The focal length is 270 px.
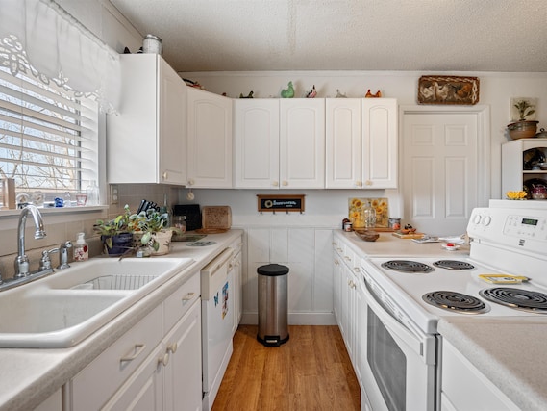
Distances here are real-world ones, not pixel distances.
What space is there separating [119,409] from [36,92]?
1.41 metres

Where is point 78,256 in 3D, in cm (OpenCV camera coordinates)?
(-98, 26, 140)

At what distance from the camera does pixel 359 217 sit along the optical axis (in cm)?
271

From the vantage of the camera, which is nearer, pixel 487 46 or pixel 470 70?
pixel 487 46

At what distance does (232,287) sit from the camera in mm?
2162

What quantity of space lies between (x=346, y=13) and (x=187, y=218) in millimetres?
2139

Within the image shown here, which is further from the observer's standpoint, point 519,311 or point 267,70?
point 267,70

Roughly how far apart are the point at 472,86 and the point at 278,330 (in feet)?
9.93

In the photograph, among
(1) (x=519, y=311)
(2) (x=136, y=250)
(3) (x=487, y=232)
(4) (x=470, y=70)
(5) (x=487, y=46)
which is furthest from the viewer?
(4) (x=470, y=70)

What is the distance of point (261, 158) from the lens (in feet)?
8.20

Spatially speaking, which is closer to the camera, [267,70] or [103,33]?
[103,33]

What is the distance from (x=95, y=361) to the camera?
0.67 metres

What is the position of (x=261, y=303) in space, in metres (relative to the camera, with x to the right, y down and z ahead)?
(-0.10, 0.86, 2.34)

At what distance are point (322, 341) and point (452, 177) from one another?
6.90 feet

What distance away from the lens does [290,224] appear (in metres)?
2.75

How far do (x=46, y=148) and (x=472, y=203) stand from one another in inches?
138

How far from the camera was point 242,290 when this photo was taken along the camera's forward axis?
9.01ft

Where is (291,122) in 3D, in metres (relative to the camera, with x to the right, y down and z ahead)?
(0.18, -0.76, 2.47)

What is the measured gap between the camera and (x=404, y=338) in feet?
2.85

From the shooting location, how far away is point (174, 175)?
6.47ft

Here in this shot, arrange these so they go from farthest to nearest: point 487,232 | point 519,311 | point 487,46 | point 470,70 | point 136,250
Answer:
point 470,70 → point 487,46 → point 136,250 → point 487,232 → point 519,311

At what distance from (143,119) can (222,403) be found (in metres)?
1.84

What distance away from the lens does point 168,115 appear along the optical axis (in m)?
1.88
